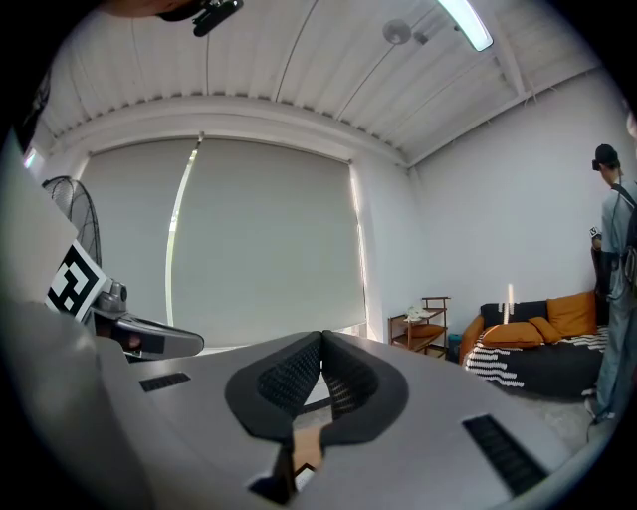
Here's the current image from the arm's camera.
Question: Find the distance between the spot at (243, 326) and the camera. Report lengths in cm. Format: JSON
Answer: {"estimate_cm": 112.2}

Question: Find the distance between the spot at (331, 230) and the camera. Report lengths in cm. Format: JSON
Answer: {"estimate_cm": 163.7}

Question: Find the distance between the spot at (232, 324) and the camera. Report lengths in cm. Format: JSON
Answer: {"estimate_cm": 108.9}

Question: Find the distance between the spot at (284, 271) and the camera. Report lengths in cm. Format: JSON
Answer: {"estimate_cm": 135.2}

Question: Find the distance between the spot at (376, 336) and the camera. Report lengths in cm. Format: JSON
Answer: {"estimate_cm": 148.4}

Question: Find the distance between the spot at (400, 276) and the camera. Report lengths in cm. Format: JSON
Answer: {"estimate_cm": 166.8}

